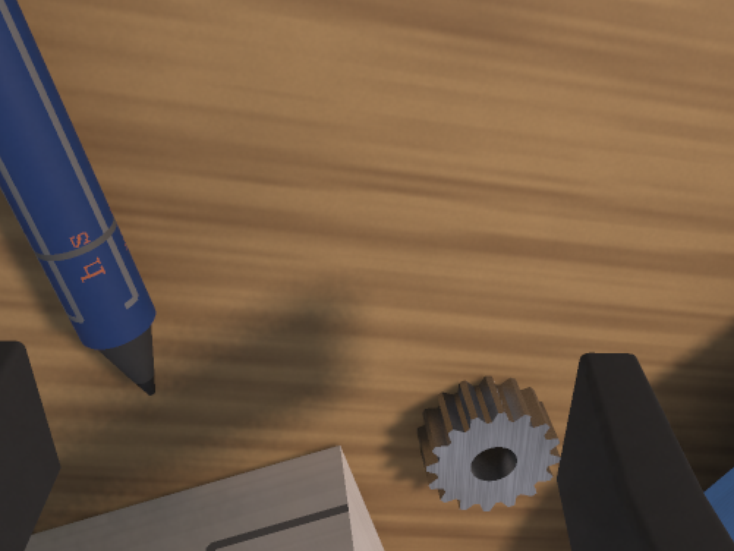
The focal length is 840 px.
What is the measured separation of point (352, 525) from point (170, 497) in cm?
3.8

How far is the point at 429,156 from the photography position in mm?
131

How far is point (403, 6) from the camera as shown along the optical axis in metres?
0.118

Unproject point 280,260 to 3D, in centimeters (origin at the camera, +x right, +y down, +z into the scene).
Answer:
(-1.4, -0.2, 13.8)

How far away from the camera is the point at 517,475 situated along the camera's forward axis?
15.7 cm

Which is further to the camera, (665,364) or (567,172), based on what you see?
(665,364)

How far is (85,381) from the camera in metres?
0.146

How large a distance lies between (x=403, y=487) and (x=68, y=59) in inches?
4.03

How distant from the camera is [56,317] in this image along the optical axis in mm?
138

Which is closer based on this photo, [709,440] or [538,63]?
[538,63]

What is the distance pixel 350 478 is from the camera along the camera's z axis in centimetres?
16.1

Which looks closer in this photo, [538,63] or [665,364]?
[538,63]

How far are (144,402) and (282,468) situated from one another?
29 millimetres

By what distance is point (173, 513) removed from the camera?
158 millimetres

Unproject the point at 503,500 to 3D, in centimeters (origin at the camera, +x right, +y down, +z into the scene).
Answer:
(2.6, 4.3, 16.1)

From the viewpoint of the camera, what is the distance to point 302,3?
0.116 metres

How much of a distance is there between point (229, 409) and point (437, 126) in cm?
6.4

